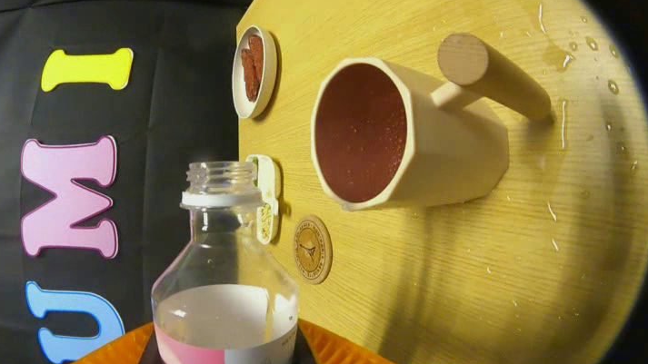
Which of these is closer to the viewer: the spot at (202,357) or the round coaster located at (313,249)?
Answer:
the spot at (202,357)
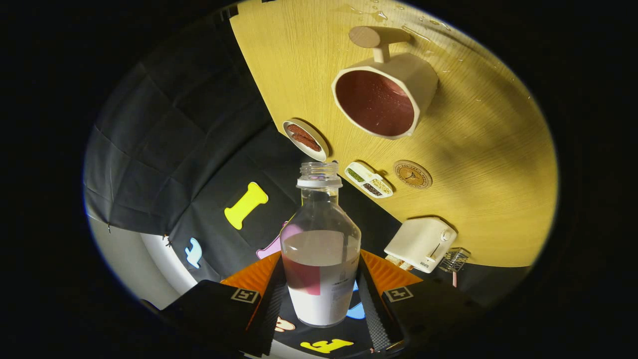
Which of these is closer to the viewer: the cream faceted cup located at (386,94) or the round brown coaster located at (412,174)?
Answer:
the cream faceted cup
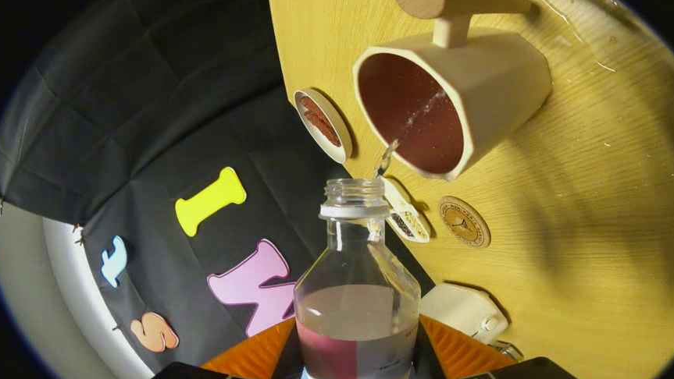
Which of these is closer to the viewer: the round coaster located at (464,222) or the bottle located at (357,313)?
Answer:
the bottle
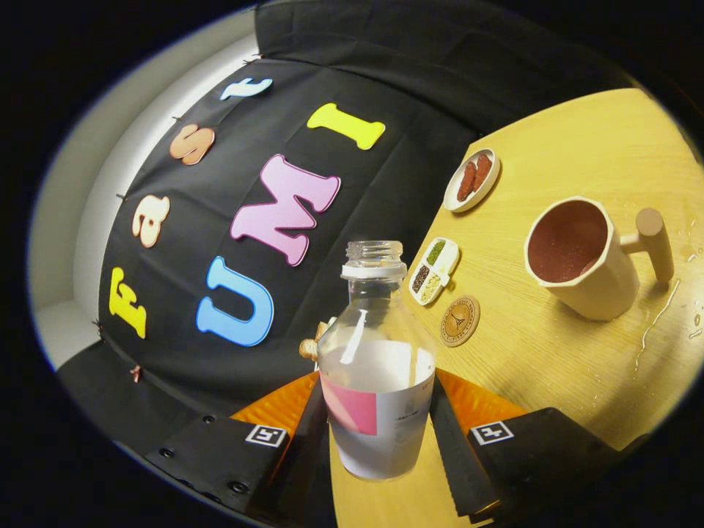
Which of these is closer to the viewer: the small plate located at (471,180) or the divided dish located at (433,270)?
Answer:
the divided dish
